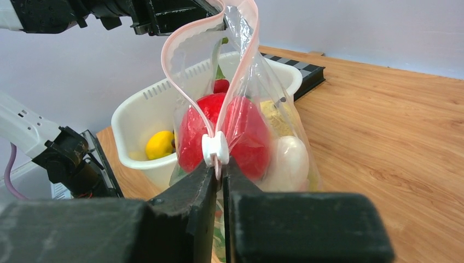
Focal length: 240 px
the red tomato @ (245, 130) horizontal offset from tool tip: Right by 1.7 cm
the red tomato @ (245, 130) depth: 16.0 cm
